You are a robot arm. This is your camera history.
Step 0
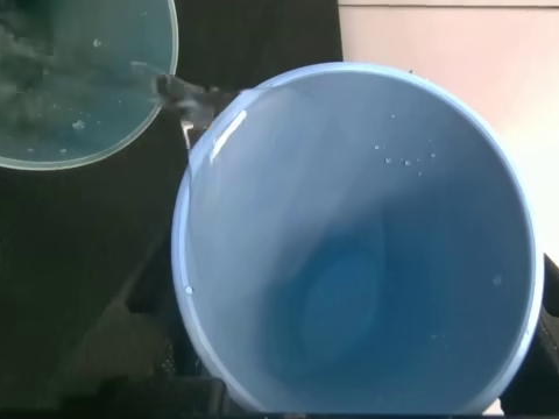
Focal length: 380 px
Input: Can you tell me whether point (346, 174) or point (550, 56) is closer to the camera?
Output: Should be point (346, 174).
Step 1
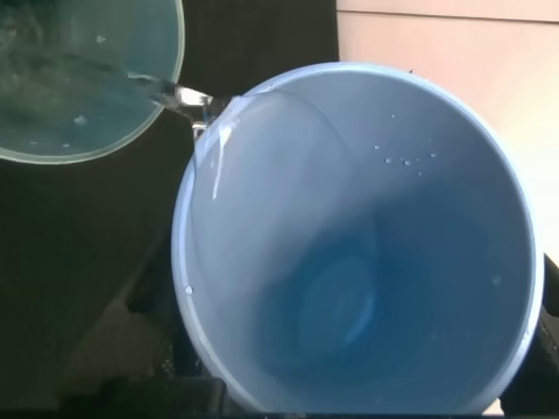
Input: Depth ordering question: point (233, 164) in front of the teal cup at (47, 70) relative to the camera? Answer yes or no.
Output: yes
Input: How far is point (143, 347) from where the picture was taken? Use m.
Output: Approximately 0.072 m.
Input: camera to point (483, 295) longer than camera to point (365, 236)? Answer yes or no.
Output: no
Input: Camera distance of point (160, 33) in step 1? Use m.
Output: About 0.121 m.
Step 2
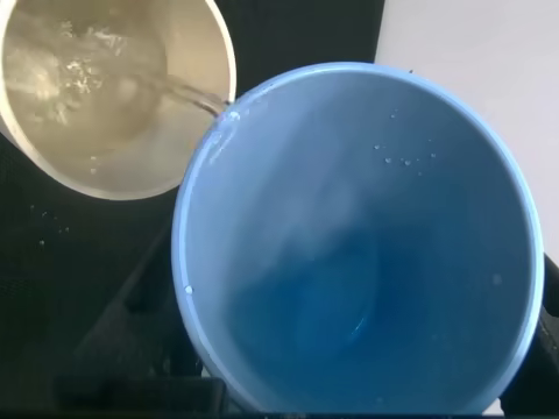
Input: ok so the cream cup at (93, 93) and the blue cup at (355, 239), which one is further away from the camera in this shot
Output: Farther: the cream cup
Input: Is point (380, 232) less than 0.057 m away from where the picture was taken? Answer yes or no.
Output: no
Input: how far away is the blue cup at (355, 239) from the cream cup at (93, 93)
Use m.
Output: Straight line: 0.141 m.
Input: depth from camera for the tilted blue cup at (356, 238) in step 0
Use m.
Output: 0.124 m, roughly.
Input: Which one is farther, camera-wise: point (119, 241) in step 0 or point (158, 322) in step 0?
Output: I think point (119, 241) in step 0.
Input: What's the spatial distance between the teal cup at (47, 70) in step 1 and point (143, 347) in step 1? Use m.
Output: Somewhere around 0.138 m.
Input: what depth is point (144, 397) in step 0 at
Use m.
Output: The depth is 0.064 m.
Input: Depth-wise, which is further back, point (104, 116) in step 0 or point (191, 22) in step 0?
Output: Point (191, 22) in step 0.
